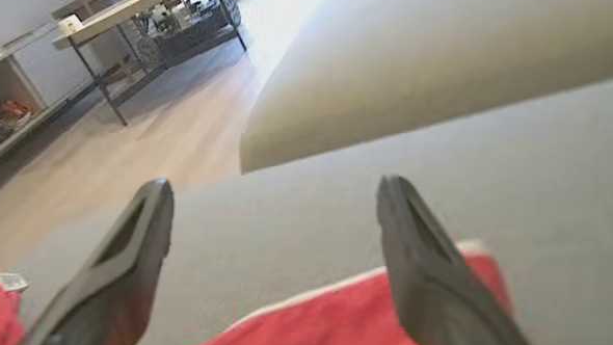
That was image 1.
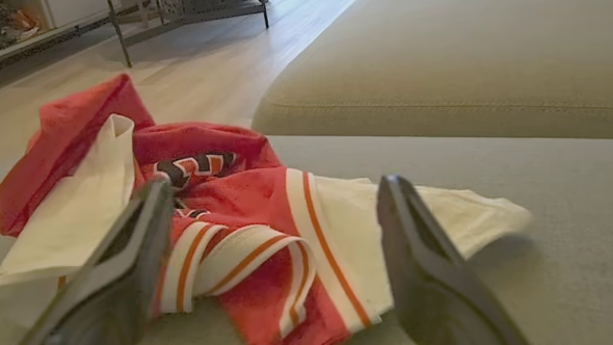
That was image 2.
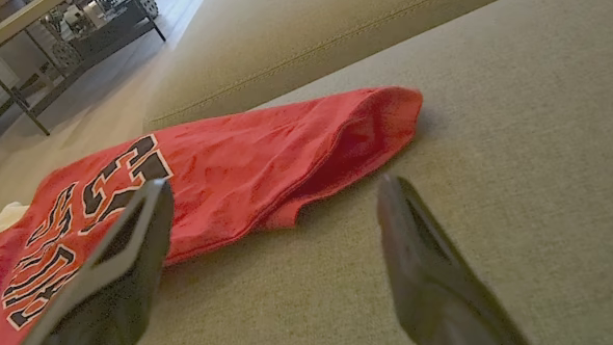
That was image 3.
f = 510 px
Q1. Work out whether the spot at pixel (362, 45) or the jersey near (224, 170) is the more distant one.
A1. The spot at pixel (362, 45).

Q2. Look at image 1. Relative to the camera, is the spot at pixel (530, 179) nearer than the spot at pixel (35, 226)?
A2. Yes.

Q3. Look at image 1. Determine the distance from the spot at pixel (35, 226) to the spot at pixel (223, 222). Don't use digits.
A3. One hundred thirty-nine centimetres.

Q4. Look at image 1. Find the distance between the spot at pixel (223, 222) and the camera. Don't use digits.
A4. Forty-five centimetres.

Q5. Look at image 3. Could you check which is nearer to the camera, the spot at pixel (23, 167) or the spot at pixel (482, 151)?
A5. The spot at pixel (482, 151).

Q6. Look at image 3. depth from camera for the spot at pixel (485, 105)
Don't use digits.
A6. Twenty-seven centimetres.

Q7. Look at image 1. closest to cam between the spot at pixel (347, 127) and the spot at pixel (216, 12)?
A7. The spot at pixel (347, 127).

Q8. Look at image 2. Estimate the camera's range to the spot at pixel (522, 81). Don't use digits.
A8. Sixty-one centimetres.

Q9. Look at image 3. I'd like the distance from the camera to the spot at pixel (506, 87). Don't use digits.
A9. Twenty-seven centimetres.

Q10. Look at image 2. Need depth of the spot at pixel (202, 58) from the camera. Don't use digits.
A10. One hundred ninety-four centimetres.

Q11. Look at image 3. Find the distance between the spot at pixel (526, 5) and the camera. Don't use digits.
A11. Thirty-three centimetres.

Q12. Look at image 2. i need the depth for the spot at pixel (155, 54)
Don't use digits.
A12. Two hundred eleven centimetres.

